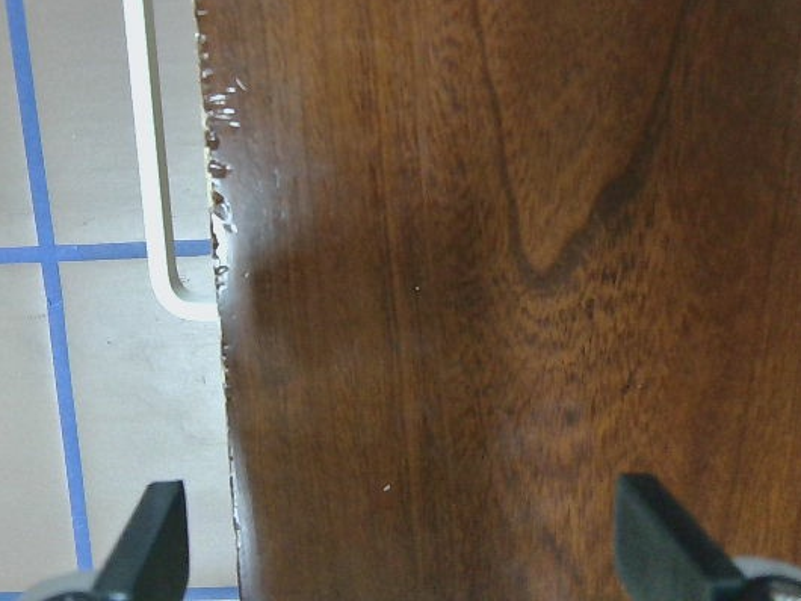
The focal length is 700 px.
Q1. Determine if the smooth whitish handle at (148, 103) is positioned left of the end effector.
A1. yes

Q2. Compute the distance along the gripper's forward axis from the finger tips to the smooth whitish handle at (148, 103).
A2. 10.6 cm

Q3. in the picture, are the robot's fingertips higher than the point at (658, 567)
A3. yes

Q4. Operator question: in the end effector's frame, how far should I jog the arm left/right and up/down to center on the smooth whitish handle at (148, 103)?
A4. 8.3 cm left, 9.6 cm up

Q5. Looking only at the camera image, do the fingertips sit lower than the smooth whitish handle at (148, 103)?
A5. yes

